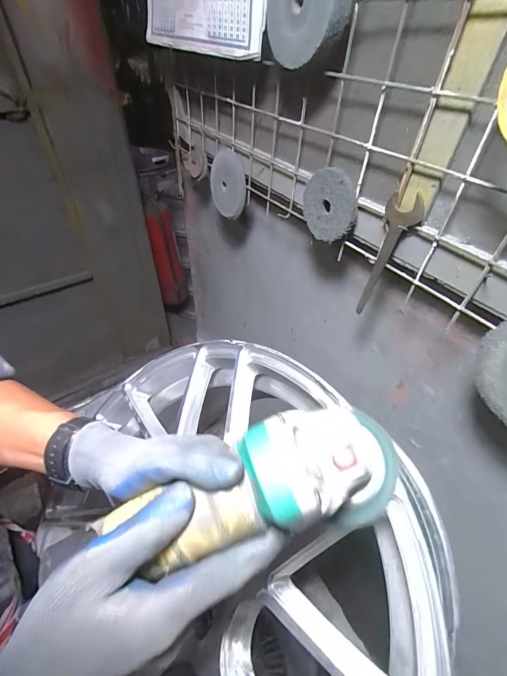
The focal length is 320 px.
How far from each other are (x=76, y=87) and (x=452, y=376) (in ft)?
3.805

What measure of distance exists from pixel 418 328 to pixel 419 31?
30.6 centimetres

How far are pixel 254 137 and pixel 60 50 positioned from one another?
69.5 centimetres

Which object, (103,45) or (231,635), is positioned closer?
(231,635)

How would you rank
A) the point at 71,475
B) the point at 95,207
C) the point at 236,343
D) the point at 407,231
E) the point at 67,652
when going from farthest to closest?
the point at 95,207, the point at 236,343, the point at 407,231, the point at 71,475, the point at 67,652

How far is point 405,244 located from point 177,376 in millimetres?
354

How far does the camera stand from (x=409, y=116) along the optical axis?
310 millimetres

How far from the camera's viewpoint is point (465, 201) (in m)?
0.297

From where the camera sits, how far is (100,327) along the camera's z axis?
156.1 centimetres

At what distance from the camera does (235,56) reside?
406mm

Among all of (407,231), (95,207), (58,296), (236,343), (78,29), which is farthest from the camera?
(58,296)

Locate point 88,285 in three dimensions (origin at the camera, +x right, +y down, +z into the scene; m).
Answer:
(-0.733, -0.236, 1.416)

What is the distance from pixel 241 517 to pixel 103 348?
1585 mm

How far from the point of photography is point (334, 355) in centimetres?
58.1

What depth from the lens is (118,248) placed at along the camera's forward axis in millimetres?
1266

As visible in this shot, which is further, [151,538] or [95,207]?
[95,207]

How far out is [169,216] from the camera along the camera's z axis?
4.643 feet

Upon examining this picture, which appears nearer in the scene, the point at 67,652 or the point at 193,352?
the point at 67,652

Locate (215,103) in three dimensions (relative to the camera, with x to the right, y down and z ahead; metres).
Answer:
(-0.062, -0.385, 0.523)

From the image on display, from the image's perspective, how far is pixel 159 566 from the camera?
0.658 feet

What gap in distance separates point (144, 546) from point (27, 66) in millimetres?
1142

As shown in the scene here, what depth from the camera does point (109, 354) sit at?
1.610 m

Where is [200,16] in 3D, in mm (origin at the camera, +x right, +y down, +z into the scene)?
(-67, -407, 402)
